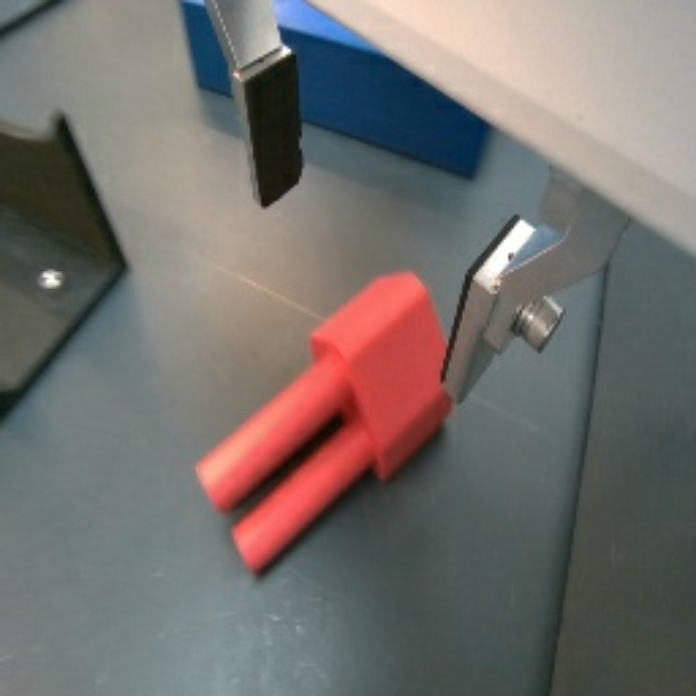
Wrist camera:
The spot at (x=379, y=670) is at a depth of 15.4 centimetres.
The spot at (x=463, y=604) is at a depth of 16.3 centimetres.
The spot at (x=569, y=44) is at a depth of 6.0 centimetres.
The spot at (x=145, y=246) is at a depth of 25.7 centimetres.
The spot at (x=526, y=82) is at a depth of 6.6 centimetres.
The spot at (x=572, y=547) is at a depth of 16.5 centimetres.
